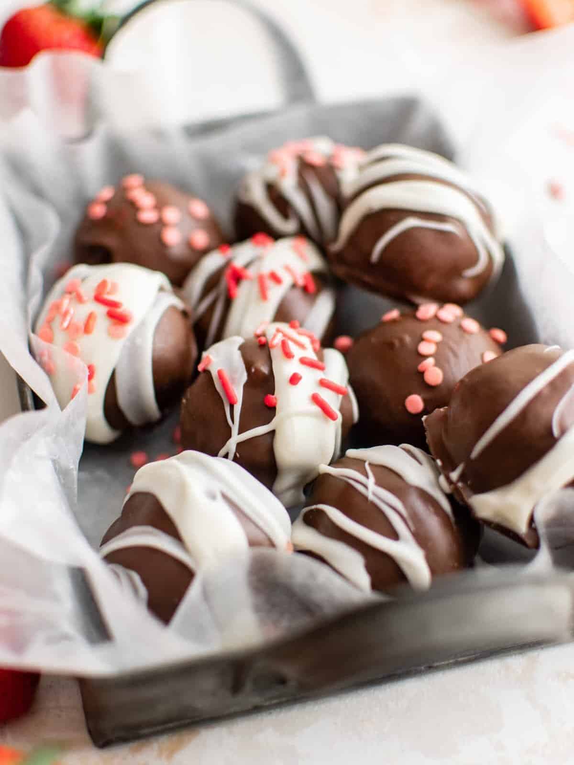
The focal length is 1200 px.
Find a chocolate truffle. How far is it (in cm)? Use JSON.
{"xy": [189, 525], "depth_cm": 24.3}
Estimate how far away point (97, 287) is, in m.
0.30
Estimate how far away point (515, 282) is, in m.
0.32
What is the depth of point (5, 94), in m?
0.34
